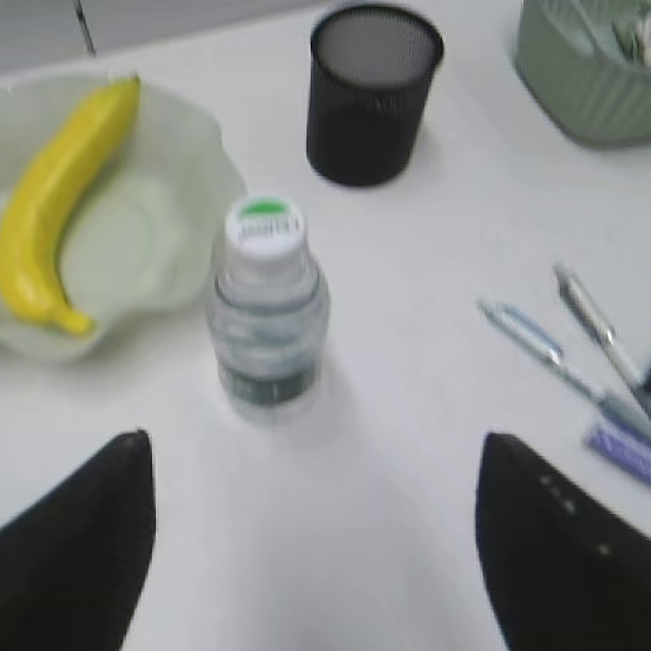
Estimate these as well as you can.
Tell me how far into the scene the bottle seen at (267,308) sits, measured from the camera. Measure in millimetres.
Approximately 275 mm.
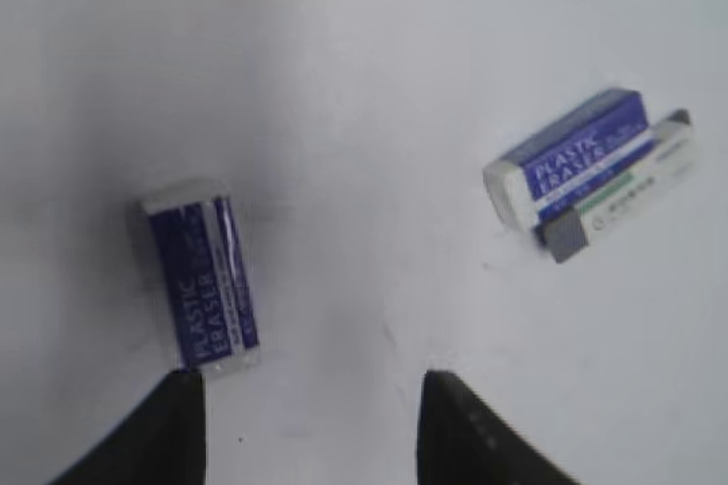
Tell me how far into the scene the blue-and-white eraser seen at (573,156) sits, measured from the camera. Measure in millimetres.
Approximately 187 mm.
